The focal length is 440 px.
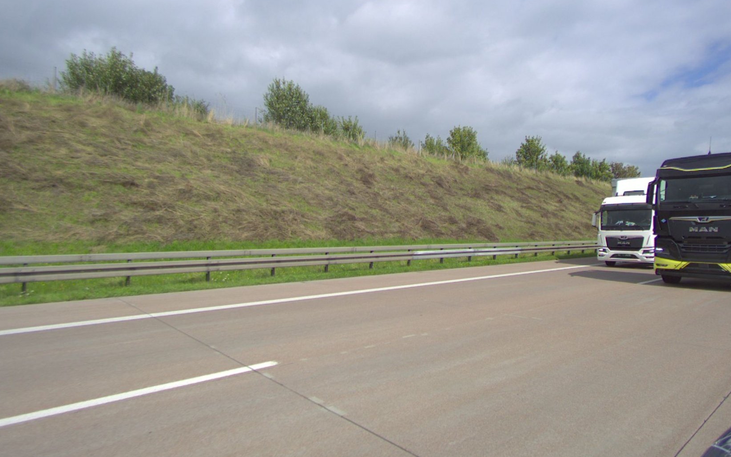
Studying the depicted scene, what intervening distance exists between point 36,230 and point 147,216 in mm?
3382

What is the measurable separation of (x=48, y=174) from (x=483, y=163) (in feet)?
121

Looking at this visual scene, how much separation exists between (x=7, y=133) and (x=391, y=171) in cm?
2099

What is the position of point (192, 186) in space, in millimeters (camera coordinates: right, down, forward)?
(-7502, -1745, 19194)

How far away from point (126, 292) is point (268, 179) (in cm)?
1314

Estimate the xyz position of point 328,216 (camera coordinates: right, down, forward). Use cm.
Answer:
(-184, -57, 2187)

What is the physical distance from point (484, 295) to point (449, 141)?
43.9 m

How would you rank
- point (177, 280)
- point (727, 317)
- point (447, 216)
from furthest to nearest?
1. point (447, 216)
2. point (177, 280)
3. point (727, 317)

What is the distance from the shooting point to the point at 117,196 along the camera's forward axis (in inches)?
652

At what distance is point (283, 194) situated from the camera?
21.8 m

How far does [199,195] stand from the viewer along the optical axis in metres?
18.8

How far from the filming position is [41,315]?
7.80 metres

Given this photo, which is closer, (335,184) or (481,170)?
(335,184)

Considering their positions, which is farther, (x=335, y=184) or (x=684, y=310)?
(x=335, y=184)

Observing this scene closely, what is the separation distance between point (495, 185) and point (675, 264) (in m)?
27.6

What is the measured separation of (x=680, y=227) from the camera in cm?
1179

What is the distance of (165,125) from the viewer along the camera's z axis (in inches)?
917

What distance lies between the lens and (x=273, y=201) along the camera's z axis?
20922 mm

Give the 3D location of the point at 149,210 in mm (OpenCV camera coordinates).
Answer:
(-8037, -662, 16554)

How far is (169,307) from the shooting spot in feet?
27.9

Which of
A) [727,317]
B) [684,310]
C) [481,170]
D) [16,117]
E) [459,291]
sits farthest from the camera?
[481,170]

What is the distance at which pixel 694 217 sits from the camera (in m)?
11.6

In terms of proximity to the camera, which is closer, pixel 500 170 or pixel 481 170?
pixel 481 170
